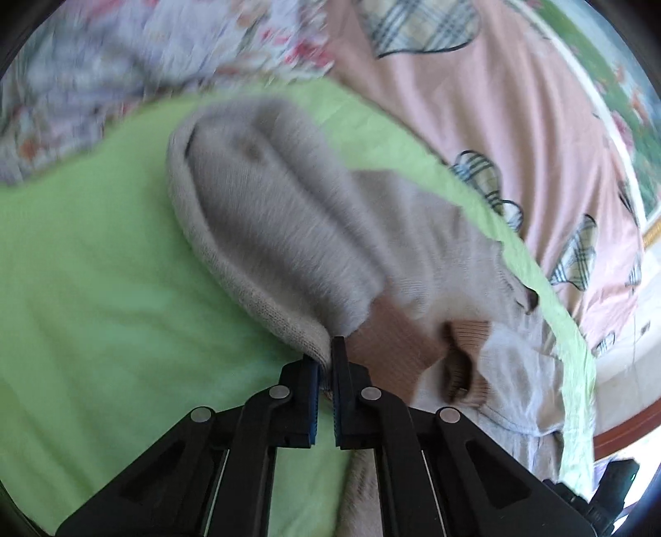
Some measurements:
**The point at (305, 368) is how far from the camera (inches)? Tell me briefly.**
It's roughly 3.7 in from the lens.

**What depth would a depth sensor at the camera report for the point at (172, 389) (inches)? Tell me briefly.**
The camera is 3.7 in from the point at (172, 389).

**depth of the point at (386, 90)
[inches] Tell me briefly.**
Looks like 11.9 in.

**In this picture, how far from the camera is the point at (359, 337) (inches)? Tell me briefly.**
About 5.1 in.

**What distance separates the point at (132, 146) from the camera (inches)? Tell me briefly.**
It's 5.0 in away.

